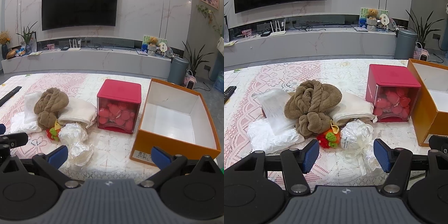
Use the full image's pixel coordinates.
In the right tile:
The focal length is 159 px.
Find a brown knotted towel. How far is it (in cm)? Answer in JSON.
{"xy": [313, 104], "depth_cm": 33.5}
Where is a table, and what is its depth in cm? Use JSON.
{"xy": [239, 98], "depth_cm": 47.2}
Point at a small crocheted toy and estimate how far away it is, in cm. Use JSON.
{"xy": [328, 138], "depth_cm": 32.0}
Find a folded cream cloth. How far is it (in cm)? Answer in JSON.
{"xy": [354, 107], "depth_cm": 36.2}
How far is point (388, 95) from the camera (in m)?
0.378
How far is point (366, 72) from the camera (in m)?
0.645
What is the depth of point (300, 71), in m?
0.634
